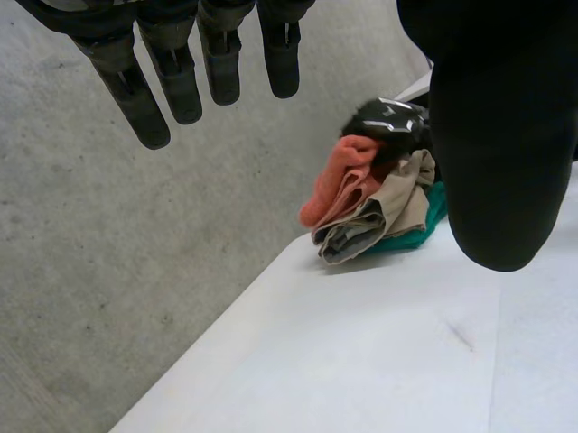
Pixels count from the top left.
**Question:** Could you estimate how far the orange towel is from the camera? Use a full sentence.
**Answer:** Looking through the camera, the orange towel is about 590 mm away.

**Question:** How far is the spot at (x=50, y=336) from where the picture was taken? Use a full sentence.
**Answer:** The z-distance from the camera to the spot at (x=50, y=336) is 529 mm.

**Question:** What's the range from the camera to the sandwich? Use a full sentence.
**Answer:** I can't see the sandwich here.

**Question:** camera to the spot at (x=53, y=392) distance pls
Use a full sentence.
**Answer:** The camera depth at the spot at (x=53, y=392) is 518 mm.

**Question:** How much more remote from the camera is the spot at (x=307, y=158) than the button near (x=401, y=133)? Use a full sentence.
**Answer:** I can't find the button in this picture.

